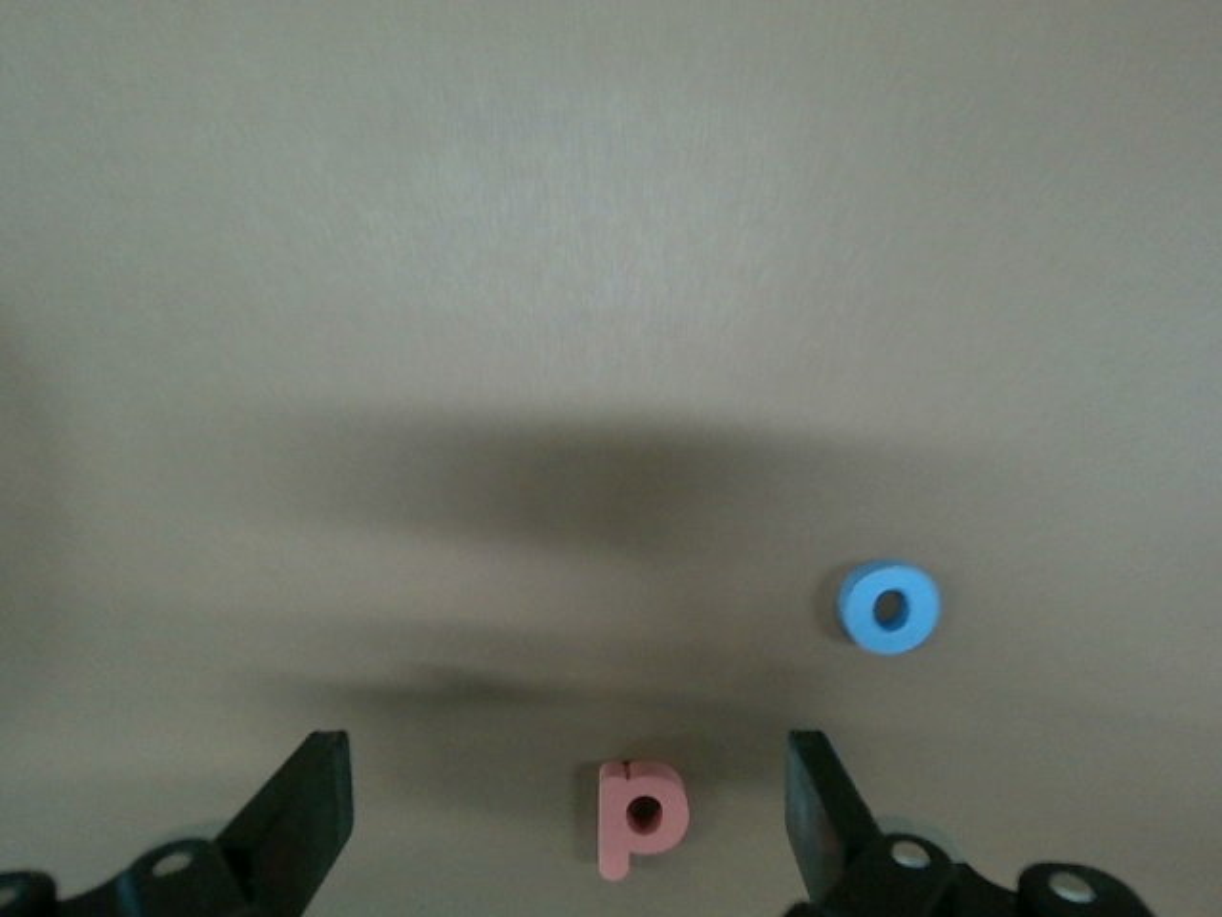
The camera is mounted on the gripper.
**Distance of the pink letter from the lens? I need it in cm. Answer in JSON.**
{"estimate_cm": 21.0}

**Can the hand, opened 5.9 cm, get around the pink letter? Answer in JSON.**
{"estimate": true}

